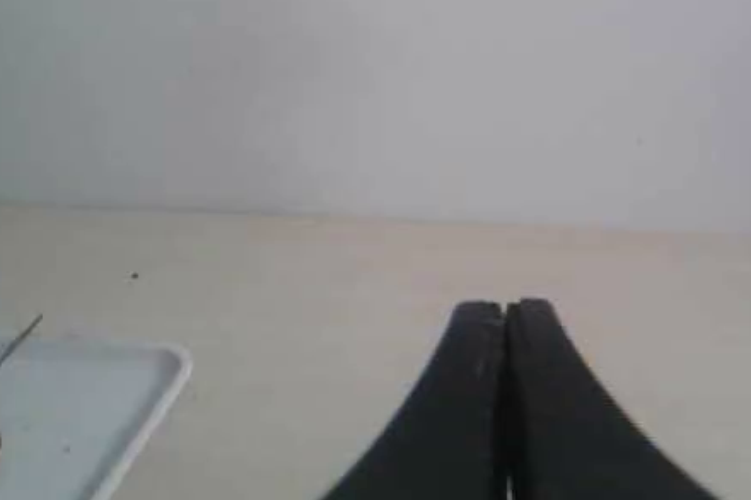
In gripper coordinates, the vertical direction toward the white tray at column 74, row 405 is down.
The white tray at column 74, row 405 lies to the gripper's left.
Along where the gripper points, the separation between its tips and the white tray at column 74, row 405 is 29 cm.
